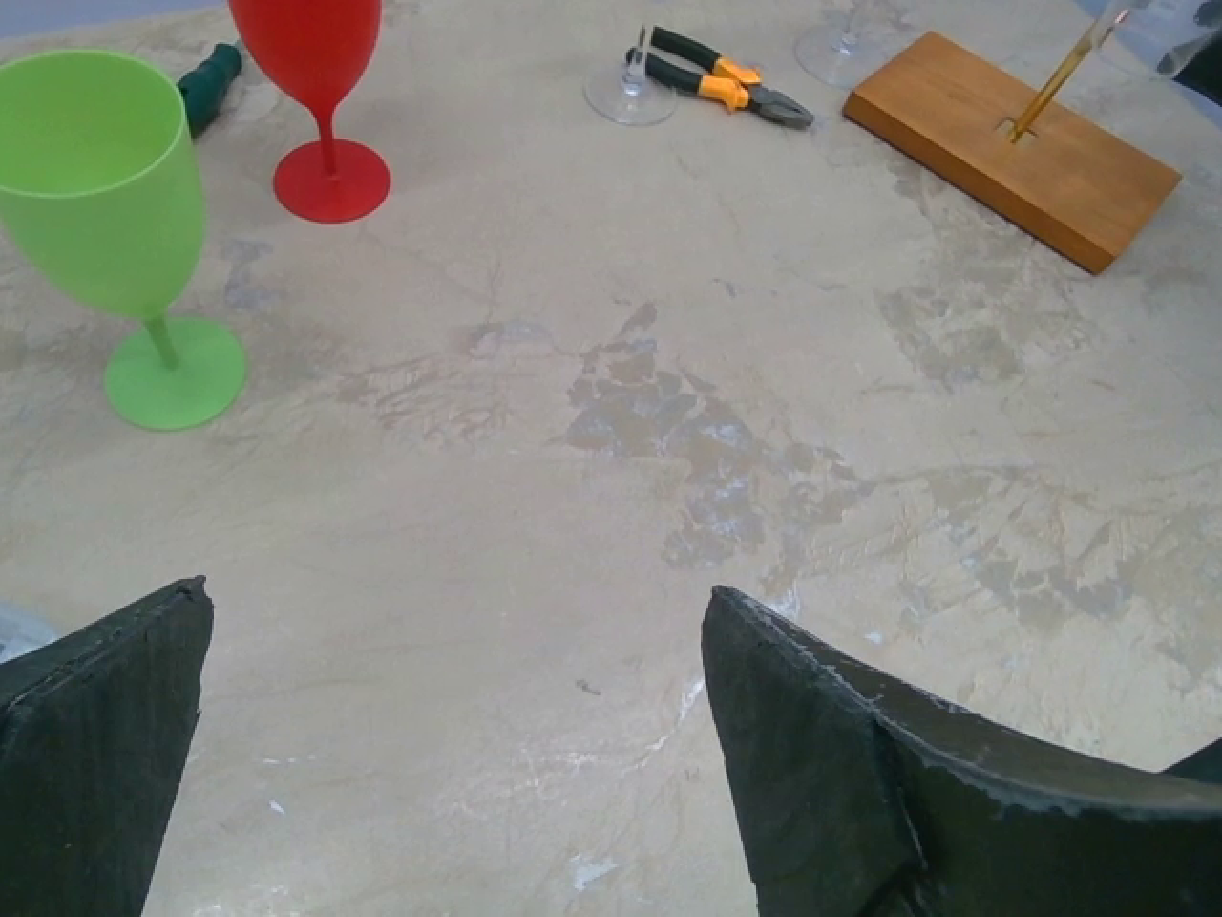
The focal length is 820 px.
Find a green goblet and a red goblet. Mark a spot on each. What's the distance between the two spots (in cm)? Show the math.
Green goblet: at (69, 134), depth ≈ 34.4 cm
Red goblet: at (317, 42), depth ≈ 40.8 cm
Gap in the image plane ≈ 11.6 cm
Depth gap = 40.8 - 34.4 = 6.4 cm
Distance = sqrt(gap in the image plane^2 + depth gap^2) = sqrt(11.6^2 + 6.4^2) = 13.2 cm
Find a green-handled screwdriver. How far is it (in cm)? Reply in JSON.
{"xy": [205, 85], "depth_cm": 53.3}
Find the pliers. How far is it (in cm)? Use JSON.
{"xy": [728, 85], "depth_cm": 59.1}
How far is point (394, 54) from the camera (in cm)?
59.9
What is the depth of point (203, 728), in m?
0.361
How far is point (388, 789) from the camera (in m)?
0.357
